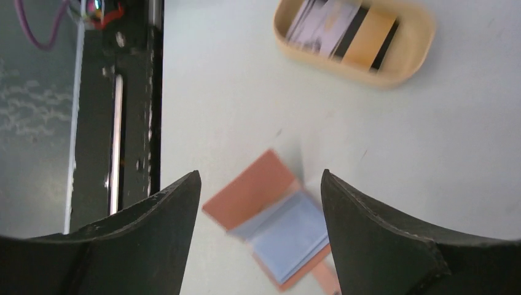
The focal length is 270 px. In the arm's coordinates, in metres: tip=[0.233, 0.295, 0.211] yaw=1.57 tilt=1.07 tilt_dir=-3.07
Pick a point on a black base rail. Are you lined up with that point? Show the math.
Black base rail: pixel (132, 92)
Going straight down, the gripper lands at: (278, 186)
Error right in the image: about -0.217 m
Error up in the image: about 0.139 m
Image right, in the arm's axes = (cos(yaw), sin(yaw)) = (cos(1.57), sin(1.57)) = (0.001, 1.000)
Image up, in the arm's axes = (-sin(yaw), cos(yaw)) = (-1.000, 0.001)
Move = error right * image right + error up * image up = -0.217 * (0.001, 1.000) + 0.139 * (-1.000, 0.001) = (-0.139, -0.217) m
Goal = tip + move = (0.233, 0.295) + (-0.139, -0.217) = (0.094, 0.078) m
Length of the move = sqrt((-0.139)^2 + (-0.217)^2) = 0.258 m
Lined up (within 0.02 m)? 0.258 >= 0.02, so no
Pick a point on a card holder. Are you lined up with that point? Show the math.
Card holder: pixel (276, 227)
Going straight down, the gripper lands at: (278, 186)
Error right in the image: about -0.005 m
Error up in the image: about -0.051 m
Image right, in the arm's axes = (cos(yaw), sin(yaw)) = (cos(1.57), sin(1.57)) = (0.001, 1.000)
Image up, in the arm's axes = (-sin(yaw), cos(yaw)) = (-1.000, 0.001)
Move = error right * image right + error up * image up = -0.005 * (0.001, 1.000) + (-0.051) * (-1.000, 0.001) = (0.051, -0.005) m
Goal = tip + move = (0.233, 0.295) + (0.051, -0.005) = (0.284, 0.290) m
Length of the move = sqrt(0.051^2 + (-0.005)^2) = 0.051 m
Lined up (within 0.02 m)? 0.051 >= 0.02, so no
